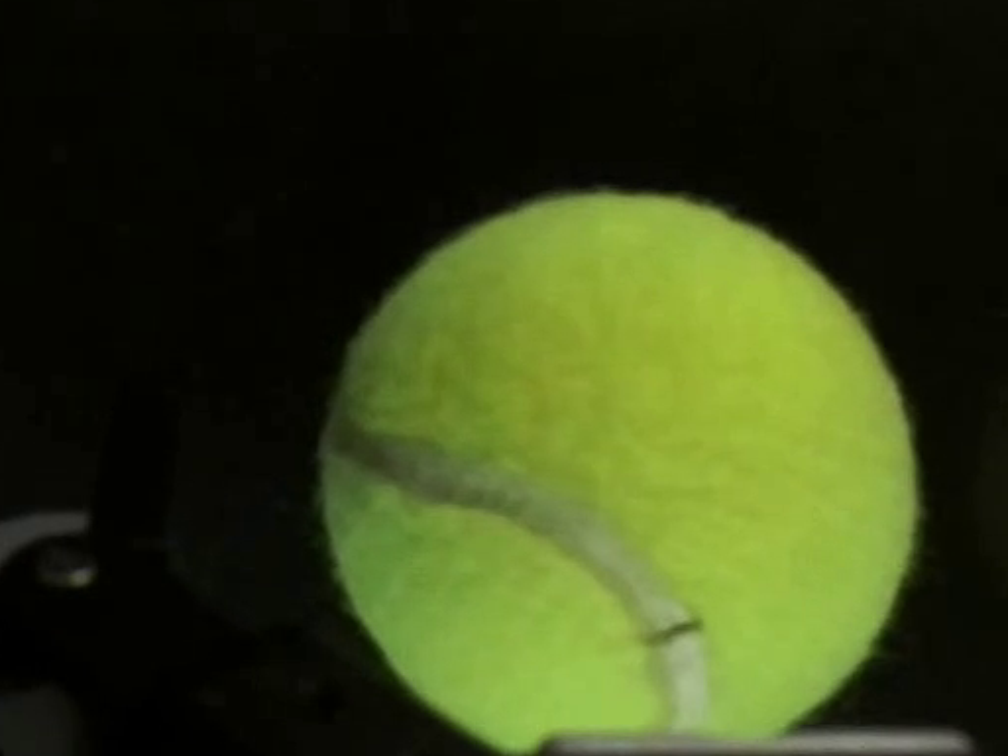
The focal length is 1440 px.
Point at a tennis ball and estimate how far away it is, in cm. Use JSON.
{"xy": [619, 493], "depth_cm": 15.2}
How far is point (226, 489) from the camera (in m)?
0.207
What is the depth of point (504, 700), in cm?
15.7
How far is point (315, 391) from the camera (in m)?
0.208
